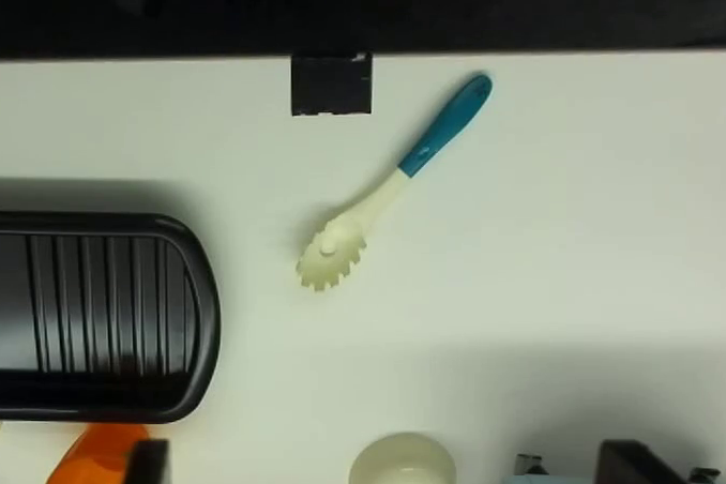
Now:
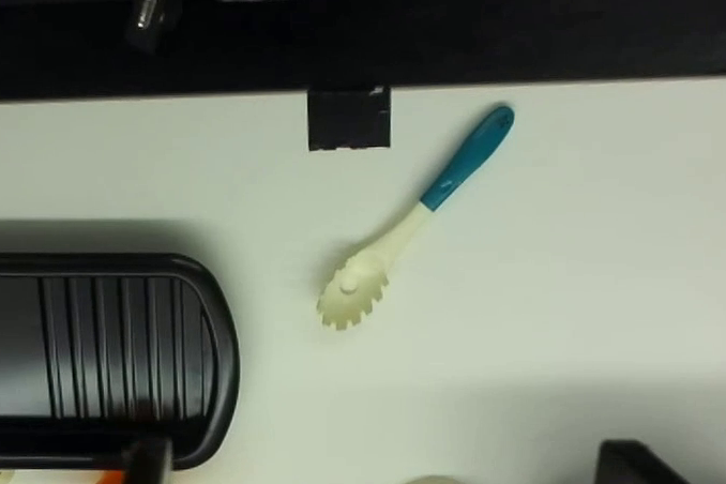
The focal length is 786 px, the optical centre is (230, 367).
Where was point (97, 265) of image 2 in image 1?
[84, 224]
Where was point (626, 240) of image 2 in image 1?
[596, 209]
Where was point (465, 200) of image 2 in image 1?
[442, 167]
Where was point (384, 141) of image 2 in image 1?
[366, 108]
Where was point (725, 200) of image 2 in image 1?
[692, 172]
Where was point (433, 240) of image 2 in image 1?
[410, 205]
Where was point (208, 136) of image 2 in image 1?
[192, 99]
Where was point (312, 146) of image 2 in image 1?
[294, 110]
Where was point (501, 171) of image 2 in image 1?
[477, 139]
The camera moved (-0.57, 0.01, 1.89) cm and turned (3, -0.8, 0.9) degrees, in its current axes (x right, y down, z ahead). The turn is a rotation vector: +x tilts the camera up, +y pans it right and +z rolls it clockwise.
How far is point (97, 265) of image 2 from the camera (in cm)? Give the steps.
Same point in image 1: (84, 224)
Lens distortion: small
Without the rotation = (84, 224) rotated by (-3, 0.8, -0.9) degrees = (95, 269)
Parallax in y = 269 - 265 = 4 px, too small to triangulate
Depth by eye: about 48.7 cm
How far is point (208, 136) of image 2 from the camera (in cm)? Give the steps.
Same point in image 1: (192, 99)
Lens distortion: small
Without the rotation = (192, 99) rotated by (-3, 0.8, -0.9) degrees = (200, 145)
Parallax in y = 145 - 136 = 9 px, too small to triangulate
Depth by eye: about 48.2 cm
